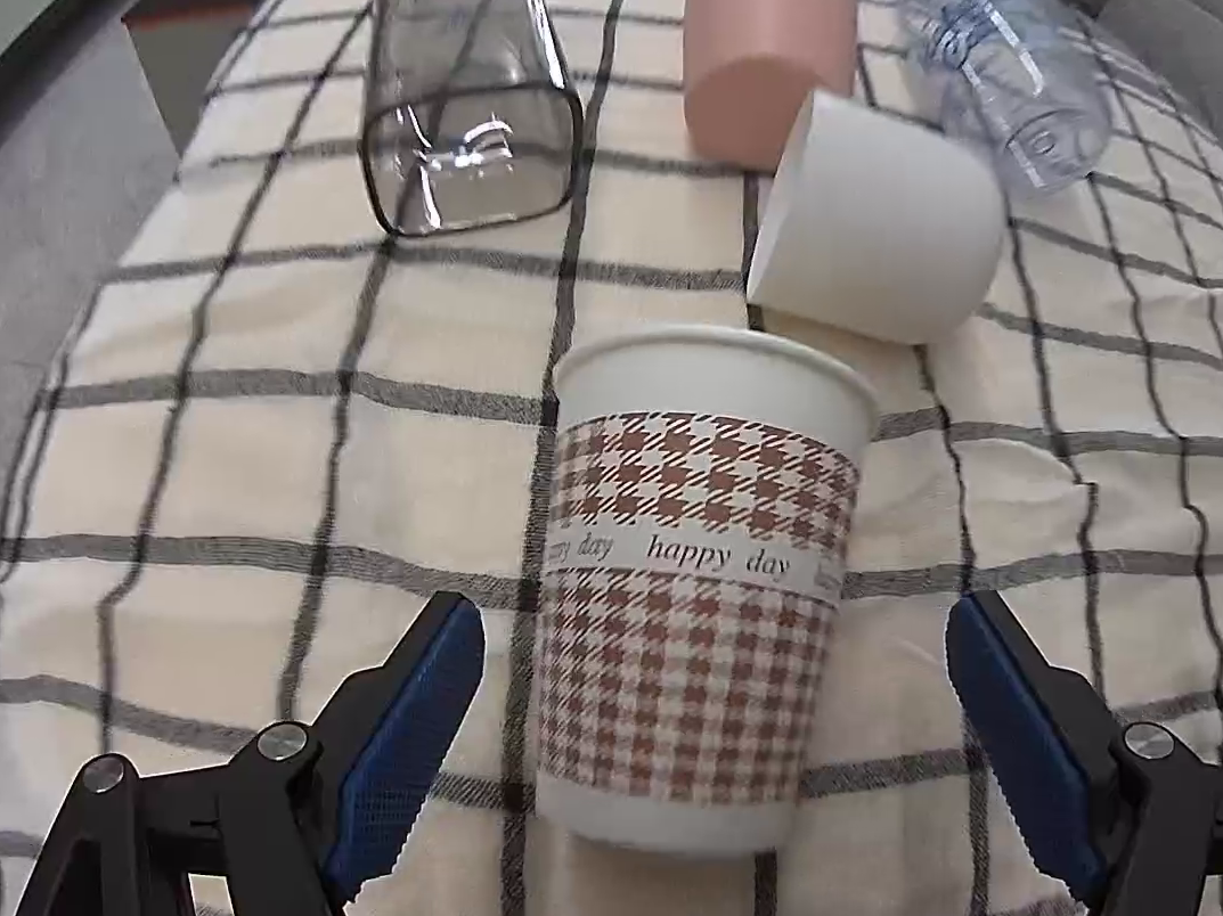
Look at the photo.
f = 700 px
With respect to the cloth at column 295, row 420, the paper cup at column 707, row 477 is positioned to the right in the frame.
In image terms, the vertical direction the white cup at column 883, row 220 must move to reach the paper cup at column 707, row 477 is down.
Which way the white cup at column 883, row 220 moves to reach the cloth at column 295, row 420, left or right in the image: left.
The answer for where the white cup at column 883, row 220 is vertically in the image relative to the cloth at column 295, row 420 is up.
